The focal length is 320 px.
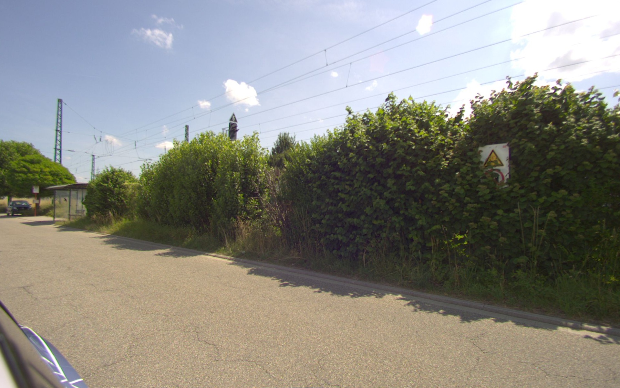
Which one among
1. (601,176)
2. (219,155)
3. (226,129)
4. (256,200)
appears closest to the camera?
(601,176)

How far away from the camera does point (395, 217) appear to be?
624 cm

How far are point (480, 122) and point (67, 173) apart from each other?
38598 mm

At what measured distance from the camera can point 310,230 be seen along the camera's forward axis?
304 inches

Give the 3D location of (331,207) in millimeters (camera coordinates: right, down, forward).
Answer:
(556, 307, 6828)

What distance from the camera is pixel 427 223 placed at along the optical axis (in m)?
5.78

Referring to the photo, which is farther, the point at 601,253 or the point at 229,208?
the point at 229,208

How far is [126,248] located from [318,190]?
672cm

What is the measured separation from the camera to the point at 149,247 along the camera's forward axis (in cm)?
1027

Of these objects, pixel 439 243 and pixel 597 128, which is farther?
pixel 439 243

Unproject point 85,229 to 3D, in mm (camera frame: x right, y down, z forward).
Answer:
(-10982, 1756, 16067)

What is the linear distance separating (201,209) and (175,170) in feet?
6.10

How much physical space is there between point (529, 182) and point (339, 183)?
348 centimetres

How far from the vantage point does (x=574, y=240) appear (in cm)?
481

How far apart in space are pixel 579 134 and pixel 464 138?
187 cm

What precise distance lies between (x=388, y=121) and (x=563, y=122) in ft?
9.49

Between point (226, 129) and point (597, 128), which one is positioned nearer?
point (597, 128)

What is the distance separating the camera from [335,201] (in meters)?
6.98

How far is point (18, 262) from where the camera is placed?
319 inches

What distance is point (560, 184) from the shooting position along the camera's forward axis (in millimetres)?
5091

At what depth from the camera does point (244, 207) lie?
9.54 m

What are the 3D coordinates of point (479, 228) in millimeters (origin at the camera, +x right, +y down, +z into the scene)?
(2997, 600, 5536)

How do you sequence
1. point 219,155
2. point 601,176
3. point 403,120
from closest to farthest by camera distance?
1. point 601,176
2. point 403,120
3. point 219,155
